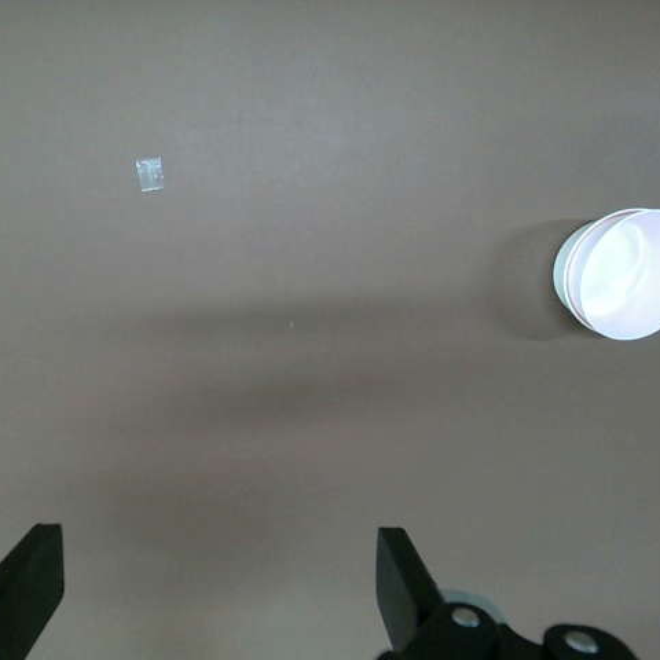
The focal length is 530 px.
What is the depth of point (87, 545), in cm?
62.3
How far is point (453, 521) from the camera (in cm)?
60.0
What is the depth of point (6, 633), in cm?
11.7
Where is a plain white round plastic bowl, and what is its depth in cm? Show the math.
Location: (623, 268)
Endpoints: (622, 211), (622, 338)
Apparent span = 338 - 211 = 127 px
Real span ~ 12.3 cm
Distance = focal length * real span / apparent span = 530 * 12.3 / 127 = 51.3 cm
